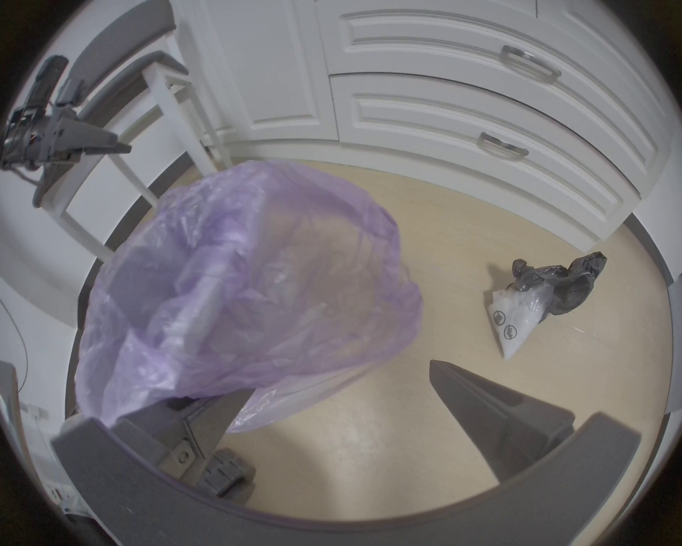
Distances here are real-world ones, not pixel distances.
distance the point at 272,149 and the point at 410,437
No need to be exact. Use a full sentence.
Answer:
In the real scene, the point at 272,149 and the point at 410,437 are separated by 0.87m, point to point.
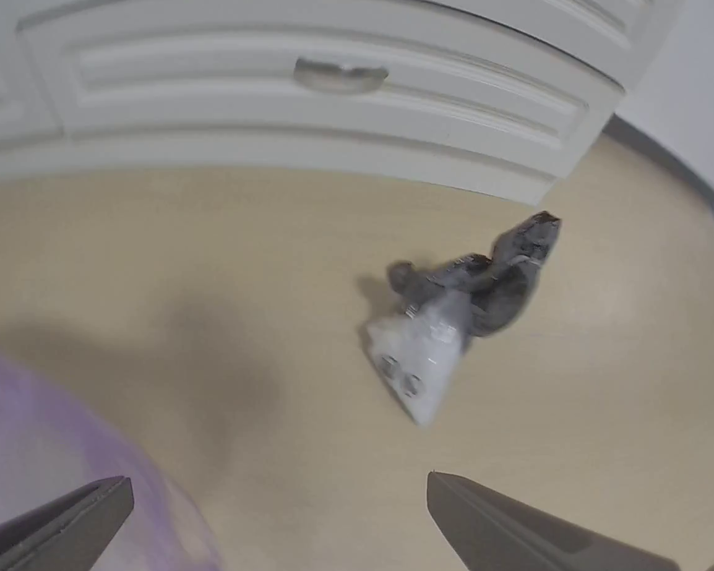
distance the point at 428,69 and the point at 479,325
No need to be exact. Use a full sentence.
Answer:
In the real scene, the point at 428,69 and the point at 479,325 are separated by 0.31m, point to point.
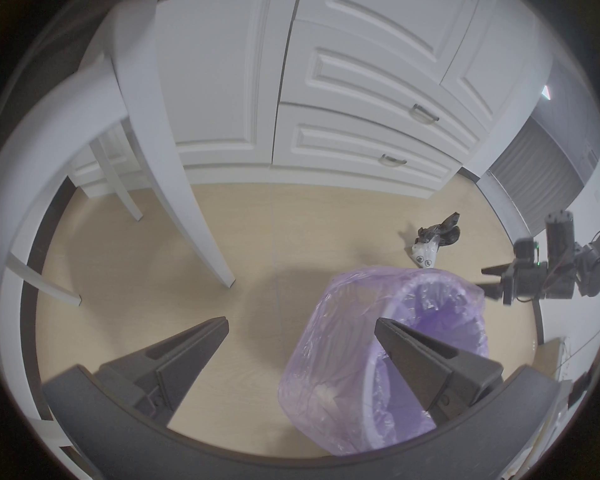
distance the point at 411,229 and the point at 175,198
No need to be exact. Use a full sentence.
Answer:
In the real scene, the point at 411,229 and the point at 175,198 are separated by 0.71m, point to point.
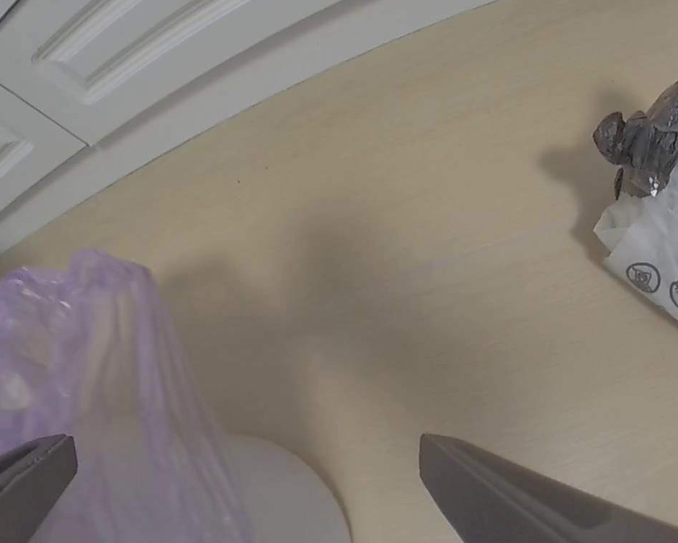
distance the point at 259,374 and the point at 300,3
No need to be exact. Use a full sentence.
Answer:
In the real scene, the point at 259,374 and the point at 300,3 are separated by 0.35m, point to point.
